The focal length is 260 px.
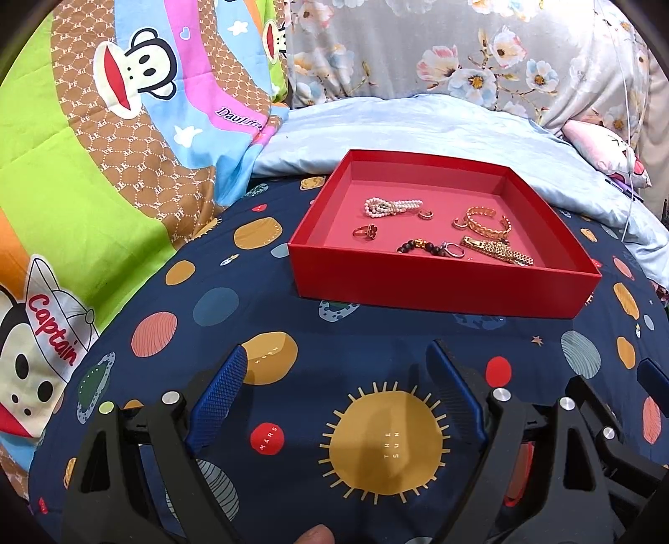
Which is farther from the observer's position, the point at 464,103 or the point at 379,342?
the point at 464,103

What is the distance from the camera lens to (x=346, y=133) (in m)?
0.461

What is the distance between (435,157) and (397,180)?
0.064 metres

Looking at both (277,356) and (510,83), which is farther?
(510,83)

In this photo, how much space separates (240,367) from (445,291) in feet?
0.425

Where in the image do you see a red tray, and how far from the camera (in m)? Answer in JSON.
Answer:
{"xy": [439, 289], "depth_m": 0.157}

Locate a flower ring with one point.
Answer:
(366, 231)

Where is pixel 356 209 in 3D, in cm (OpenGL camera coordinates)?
(2.5, 7.3, -29.3)

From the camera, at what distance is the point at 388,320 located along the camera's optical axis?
6.77 inches

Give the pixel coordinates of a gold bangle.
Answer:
[487,220]

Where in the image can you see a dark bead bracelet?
(420, 246)

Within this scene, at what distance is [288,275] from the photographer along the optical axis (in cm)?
21.6

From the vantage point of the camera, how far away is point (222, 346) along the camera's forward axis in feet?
0.535

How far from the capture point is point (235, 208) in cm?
33.4

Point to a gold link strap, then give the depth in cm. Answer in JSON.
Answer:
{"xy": [496, 250], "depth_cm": 21.5}

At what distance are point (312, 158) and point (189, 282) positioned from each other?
10.02 inches

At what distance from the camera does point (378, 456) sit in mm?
107

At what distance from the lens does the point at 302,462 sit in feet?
0.349

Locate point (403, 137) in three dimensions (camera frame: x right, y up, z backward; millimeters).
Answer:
(132, 258, -437)

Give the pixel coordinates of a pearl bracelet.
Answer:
[391,206]

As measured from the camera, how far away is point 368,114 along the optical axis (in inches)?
27.69

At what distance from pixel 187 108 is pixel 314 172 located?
1.008ft

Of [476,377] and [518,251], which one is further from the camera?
[518,251]
